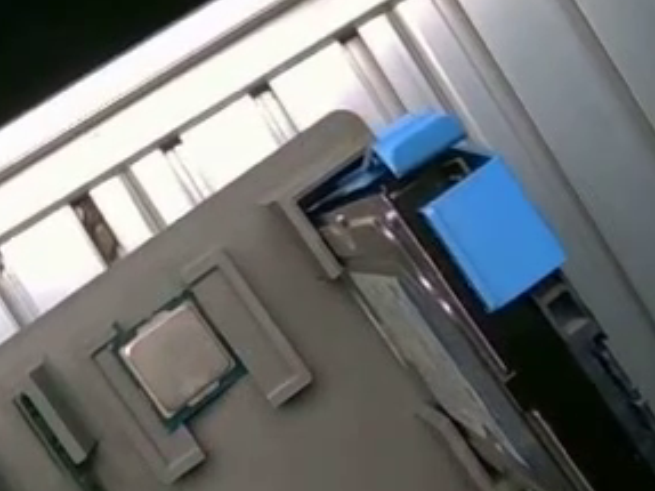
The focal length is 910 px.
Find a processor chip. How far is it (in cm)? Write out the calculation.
Position in the image: (179, 359)
Edge pixels: (148, 320), (206, 399)
Span in the image = √((206 − 148)² + (399 − 320)²) = 98 px
Actual span ≈ 3.5 cm
Depth = focal length × actual span / span in the image = 910 × 3.5 / 98 = 32.5 cm
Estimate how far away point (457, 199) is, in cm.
18.4
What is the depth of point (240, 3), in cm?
34.5
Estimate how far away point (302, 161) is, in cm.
33.6
